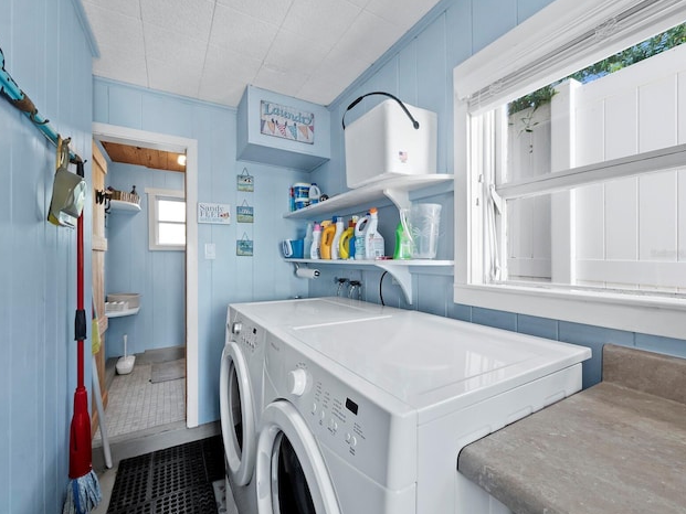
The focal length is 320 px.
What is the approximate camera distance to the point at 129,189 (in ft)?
11.9

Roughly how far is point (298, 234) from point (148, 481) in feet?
6.06

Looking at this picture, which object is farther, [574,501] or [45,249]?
[45,249]

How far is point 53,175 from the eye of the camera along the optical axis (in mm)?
1209

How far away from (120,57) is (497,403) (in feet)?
7.94

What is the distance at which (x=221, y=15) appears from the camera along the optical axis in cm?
148

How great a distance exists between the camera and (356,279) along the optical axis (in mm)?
2083

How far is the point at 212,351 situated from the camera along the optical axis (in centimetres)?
233

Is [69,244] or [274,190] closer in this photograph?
[69,244]

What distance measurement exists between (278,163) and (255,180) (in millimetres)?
224

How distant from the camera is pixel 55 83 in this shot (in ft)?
3.98

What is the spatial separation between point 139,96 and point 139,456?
7.73ft

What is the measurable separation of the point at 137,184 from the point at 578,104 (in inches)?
162

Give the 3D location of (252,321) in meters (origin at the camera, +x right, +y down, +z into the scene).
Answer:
(-0.37, 0.26, 1.30)

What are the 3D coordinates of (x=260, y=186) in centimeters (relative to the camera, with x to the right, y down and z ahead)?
(-65, -55, 248)

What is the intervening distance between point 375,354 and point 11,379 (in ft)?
3.36

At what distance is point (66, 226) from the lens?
1.29 metres

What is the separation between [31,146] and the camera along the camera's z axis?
100cm

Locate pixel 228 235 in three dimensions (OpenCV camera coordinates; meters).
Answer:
(-0.86, -0.16, 2.37)

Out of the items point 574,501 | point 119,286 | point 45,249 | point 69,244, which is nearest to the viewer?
point 574,501

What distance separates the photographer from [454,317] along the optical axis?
141 centimetres

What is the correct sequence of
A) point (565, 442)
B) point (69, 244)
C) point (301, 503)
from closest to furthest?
point (565, 442), point (301, 503), point (69, 244)

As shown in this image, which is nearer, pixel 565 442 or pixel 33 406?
pixel 565 442
